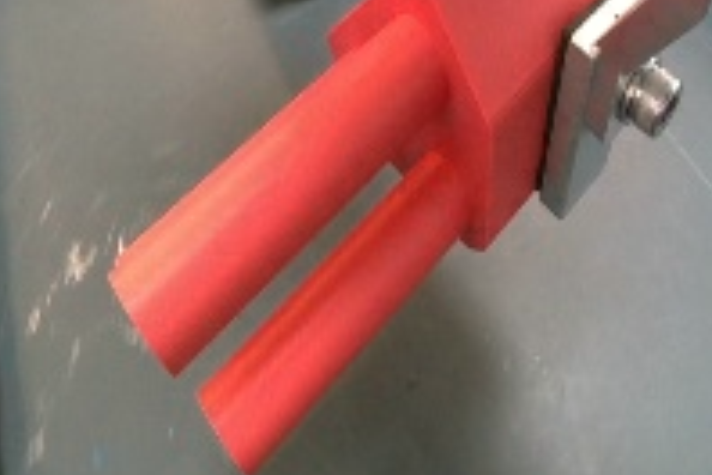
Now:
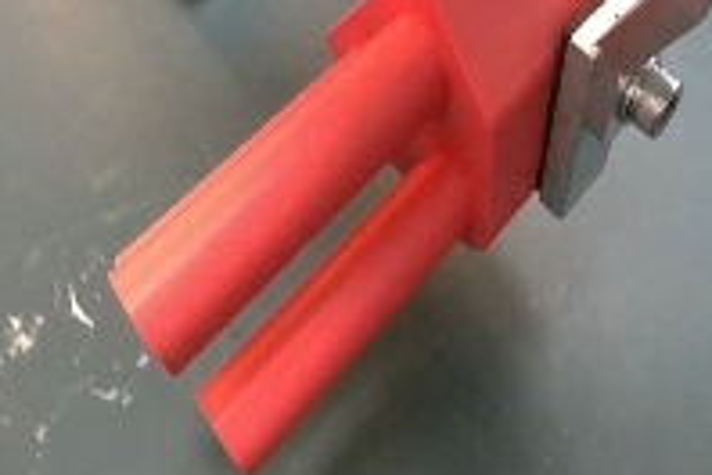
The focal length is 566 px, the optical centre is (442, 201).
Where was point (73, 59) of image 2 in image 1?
[161, 38]
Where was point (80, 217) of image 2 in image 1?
[140, 178]
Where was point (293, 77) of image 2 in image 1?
hidden
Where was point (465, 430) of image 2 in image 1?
[418, 462]
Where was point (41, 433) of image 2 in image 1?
[76, 350]
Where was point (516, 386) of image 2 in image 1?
[472, 438]
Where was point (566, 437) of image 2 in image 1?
out of view
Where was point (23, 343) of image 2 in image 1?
[76, 271]
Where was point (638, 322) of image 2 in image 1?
[601, 414]
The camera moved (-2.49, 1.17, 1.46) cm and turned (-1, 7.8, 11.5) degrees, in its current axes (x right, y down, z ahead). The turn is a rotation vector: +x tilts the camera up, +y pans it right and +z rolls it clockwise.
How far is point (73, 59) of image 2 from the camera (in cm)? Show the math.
Match in image 1: (161, 38)
Lens distortion: small, but non-square pixels can throw off triangulation
Depth ≈ 21.2 cm
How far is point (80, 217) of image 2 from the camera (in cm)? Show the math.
Match in image 1: (140, 178)
Lens distortion: small
With the camera's turn undone = (140, 178) rotated by (1, -7.8, -11.5) degrees = (34, 240)
Disparity in x = 34 - 80 = -46 px
Pixels from centre = 34 - 442 = -408 px
Depth = (focal length * move right - pixels from centre * move ahead) / disparity = (566 * (-2.49) - (-408) * 1.46) / (-46) = (-1409.34 - (-595.68)) / (-46) = -813.66 / (-46) = 17.7 cm
